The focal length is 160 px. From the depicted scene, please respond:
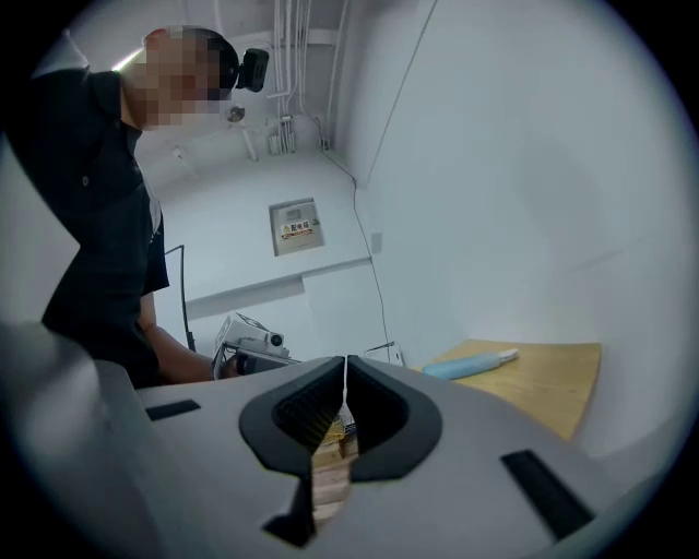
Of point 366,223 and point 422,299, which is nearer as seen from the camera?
point 422,299

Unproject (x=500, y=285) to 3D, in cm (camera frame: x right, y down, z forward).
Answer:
(59.1, 2.2, 51.7)

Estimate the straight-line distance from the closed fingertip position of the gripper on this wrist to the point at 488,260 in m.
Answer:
0.732

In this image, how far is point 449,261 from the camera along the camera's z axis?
0.761 m

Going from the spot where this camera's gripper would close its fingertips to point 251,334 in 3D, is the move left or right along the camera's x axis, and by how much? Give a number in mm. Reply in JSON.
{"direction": "left", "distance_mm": 135}

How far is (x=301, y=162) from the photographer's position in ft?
5.278

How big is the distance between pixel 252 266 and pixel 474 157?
1.597 m

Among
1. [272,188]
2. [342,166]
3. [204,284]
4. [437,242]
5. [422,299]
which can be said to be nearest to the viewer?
[437,242]

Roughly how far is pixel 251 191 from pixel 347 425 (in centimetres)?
231.7

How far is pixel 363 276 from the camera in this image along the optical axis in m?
1.470

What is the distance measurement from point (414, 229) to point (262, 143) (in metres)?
1.899

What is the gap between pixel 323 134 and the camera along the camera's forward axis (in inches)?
59.07

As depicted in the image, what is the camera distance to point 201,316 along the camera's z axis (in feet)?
3.978

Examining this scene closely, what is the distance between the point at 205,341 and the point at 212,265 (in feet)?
2.281

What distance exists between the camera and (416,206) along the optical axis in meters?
0.886

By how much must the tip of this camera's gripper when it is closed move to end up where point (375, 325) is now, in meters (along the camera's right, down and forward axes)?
(0.225, 0.346, 1.289)

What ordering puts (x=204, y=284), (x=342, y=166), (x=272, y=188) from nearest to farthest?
1. (x=204, y=284)
2. (x=272, y=188)
3. (x=342, y=166)

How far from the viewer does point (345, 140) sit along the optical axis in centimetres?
148.6

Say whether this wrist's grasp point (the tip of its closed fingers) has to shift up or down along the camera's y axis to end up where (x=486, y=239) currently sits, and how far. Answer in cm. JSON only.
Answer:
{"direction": "up", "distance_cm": 21.3}

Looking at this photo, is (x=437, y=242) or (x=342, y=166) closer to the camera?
(x=437, y=242)

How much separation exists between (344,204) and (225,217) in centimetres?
119.8

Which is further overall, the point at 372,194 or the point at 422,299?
the point at 372,194

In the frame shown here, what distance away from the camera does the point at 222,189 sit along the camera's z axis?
1409 millimetres

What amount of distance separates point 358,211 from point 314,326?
1148mm

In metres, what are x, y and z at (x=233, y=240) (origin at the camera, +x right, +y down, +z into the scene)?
(-1.076, -0.362, 1.319)

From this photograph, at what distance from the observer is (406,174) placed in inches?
34.21

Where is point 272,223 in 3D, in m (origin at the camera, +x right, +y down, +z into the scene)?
(-0.734, -0.538, 1.438)
